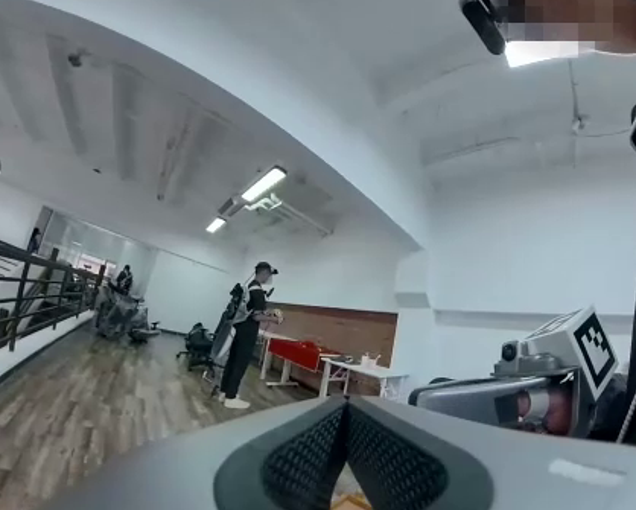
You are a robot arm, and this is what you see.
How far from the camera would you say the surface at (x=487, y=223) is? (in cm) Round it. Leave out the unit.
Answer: 209
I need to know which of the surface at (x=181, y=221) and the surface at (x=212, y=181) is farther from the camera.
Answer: surface at (x=181, y=221)
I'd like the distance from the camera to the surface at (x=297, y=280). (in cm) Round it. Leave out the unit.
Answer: 443
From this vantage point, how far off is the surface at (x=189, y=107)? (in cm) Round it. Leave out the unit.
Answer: 271
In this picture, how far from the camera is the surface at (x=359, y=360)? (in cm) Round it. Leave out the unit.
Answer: 284
